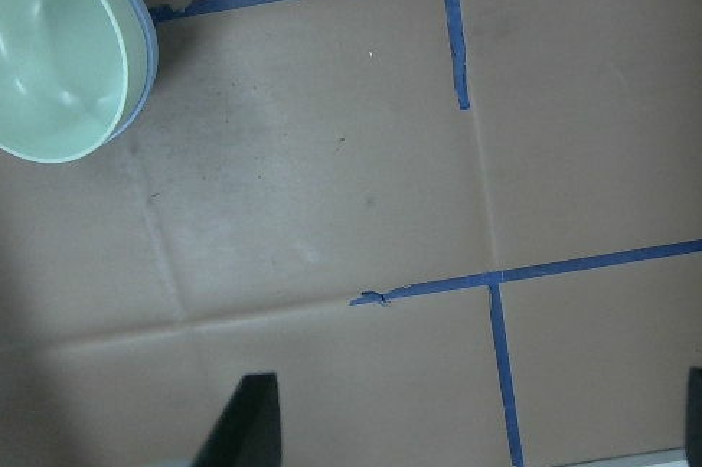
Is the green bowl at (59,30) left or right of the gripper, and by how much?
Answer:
261 mm to the left
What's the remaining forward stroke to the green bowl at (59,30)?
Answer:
298 mm
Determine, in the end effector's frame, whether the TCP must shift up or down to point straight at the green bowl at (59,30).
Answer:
up
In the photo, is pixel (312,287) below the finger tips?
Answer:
no
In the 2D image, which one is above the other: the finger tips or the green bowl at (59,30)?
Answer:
the green bowl at (59,30)
